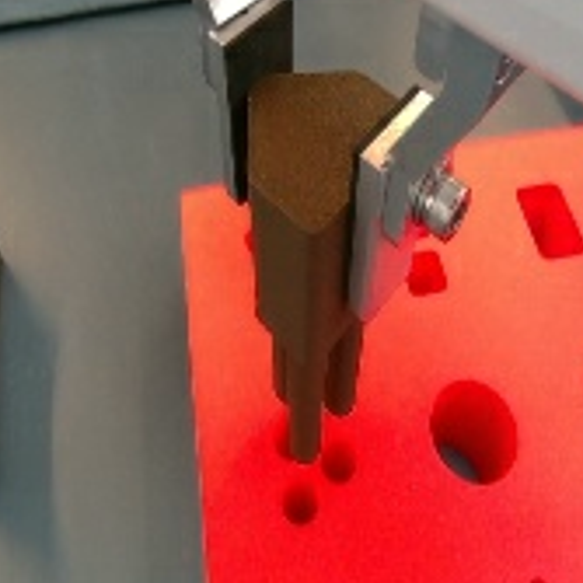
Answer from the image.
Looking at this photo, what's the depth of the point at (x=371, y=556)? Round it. 0.20 m
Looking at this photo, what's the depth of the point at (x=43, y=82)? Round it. 0.39 m
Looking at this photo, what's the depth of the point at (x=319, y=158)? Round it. 0.13 m
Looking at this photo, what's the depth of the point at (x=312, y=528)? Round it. 0.20 m
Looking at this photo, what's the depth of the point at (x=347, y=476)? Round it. 0.22 m
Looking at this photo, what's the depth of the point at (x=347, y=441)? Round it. 0.22 m
